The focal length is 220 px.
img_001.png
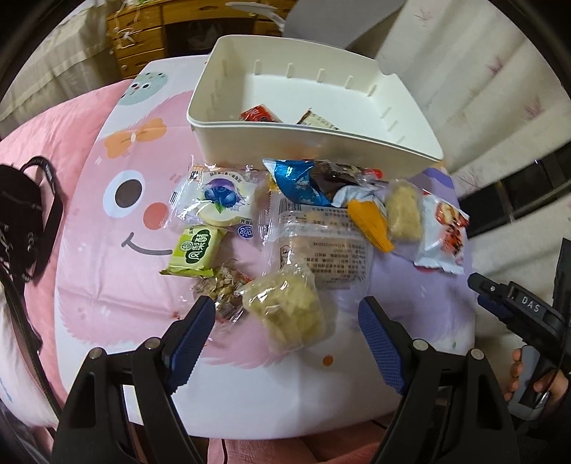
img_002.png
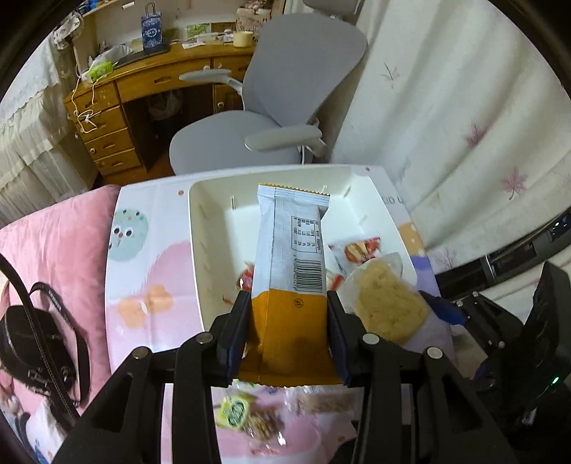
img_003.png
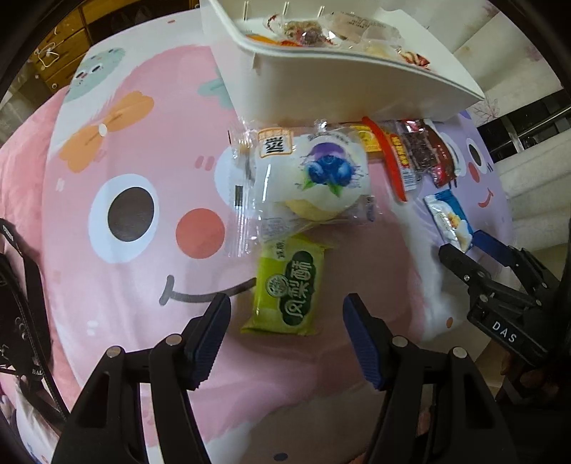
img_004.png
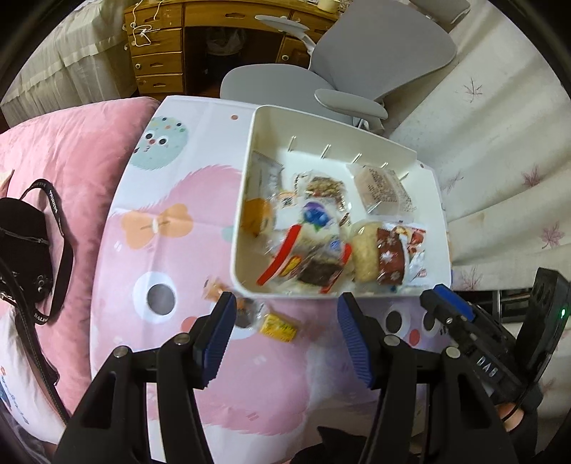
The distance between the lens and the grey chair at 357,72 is 53.7 cm.
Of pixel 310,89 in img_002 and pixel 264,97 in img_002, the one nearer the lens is pixel 310,89 in img_002.
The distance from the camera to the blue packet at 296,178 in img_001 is 18.5 cm.
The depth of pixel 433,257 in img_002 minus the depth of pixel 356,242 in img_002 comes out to 6.0 cm.
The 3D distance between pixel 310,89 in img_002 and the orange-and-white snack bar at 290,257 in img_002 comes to 66.7 cm.
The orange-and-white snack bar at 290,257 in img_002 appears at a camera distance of 11.3 cm.
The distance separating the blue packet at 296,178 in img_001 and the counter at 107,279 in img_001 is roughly 23.7 cm.
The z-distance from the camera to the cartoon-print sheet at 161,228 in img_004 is 27.0 cm.
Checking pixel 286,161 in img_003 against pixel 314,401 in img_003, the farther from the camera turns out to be pixel 314,401 in img_003.
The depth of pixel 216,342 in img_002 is 7.6 cm.
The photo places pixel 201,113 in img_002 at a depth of 130.0 cm.
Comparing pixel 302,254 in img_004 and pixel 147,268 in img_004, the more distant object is pixel 147,268 in img_004.
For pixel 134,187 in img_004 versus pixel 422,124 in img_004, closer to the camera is pixel 134,187 in img_004.
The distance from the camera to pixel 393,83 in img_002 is 35.8 cm.
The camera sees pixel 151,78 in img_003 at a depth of 14.8 cm.
